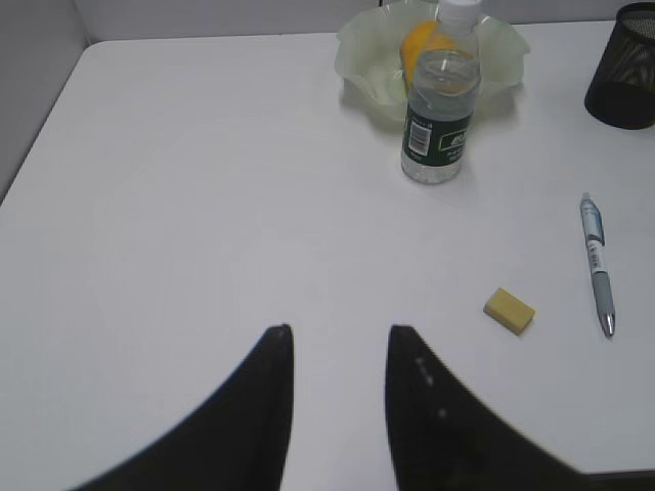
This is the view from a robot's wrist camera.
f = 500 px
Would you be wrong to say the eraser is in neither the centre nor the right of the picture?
yes
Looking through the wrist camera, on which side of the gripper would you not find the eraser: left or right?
left
